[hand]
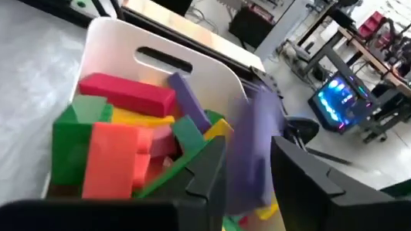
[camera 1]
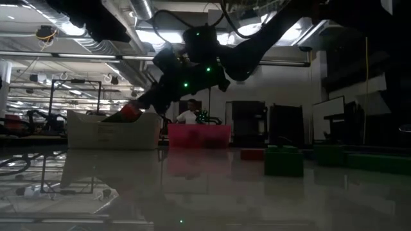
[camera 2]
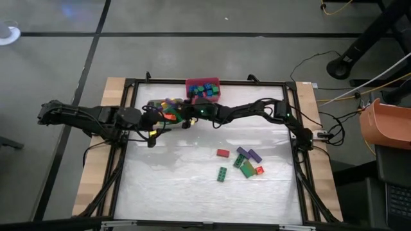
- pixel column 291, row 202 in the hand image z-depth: 81 mm
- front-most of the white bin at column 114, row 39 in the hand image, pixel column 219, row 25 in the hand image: the white bin at column 114, row 39 in the hand image
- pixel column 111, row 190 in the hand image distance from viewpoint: 110 mm
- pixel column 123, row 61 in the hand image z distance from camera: 222 mm
